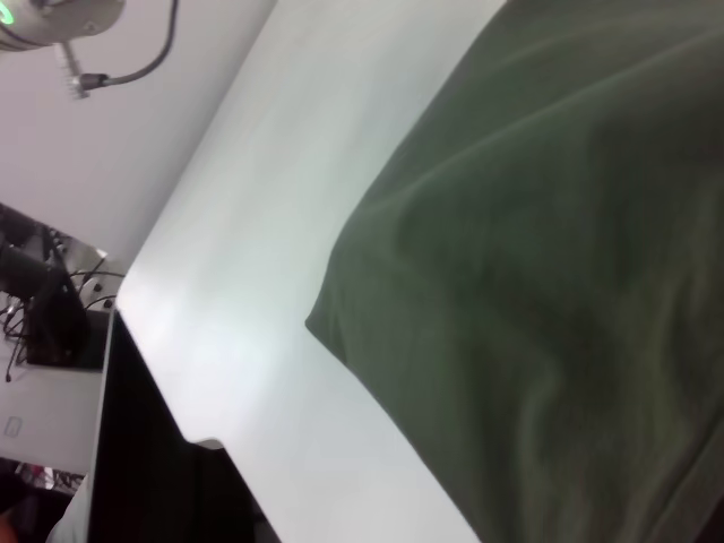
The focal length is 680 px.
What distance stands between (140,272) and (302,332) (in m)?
0.412

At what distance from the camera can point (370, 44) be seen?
544 millimetres

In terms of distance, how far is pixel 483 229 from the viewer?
32.0cm

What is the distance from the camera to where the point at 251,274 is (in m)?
0.529

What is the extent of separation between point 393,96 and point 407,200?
0.399ft

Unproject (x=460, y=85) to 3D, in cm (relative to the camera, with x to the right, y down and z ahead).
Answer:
(5.3, -10.9, 39.9)

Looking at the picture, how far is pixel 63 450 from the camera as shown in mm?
1694

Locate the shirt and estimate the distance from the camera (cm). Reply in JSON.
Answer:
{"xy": [543, 284], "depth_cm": 27.6}

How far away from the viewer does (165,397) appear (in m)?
0.545

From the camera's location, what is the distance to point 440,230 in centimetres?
34.3

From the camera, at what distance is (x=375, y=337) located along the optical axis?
35.0 centimetres

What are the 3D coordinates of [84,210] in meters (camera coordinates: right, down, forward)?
(-0.334, -0.074, 0.812)

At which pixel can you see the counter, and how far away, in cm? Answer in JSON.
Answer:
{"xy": [261, 260], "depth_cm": 52.6}

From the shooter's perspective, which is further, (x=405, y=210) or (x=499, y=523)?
(x=405, y=210)

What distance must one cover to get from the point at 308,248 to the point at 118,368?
324 millimetres

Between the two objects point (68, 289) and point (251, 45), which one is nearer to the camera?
point (251, 45)

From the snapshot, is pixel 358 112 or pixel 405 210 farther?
pixel 358 112

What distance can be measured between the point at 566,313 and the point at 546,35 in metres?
0.167

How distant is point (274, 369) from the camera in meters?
0.429
